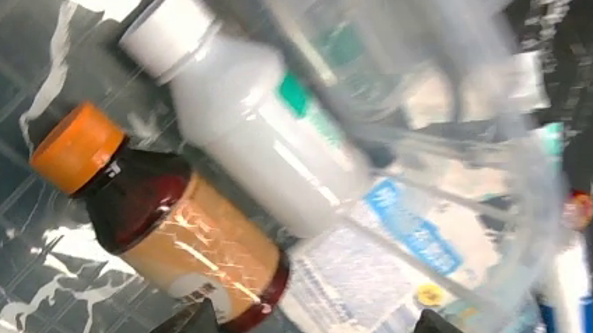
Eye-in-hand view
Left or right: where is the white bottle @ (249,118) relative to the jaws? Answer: left
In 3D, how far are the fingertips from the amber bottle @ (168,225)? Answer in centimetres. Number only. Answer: 6.7
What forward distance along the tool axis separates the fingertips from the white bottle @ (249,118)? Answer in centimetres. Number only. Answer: 7.4
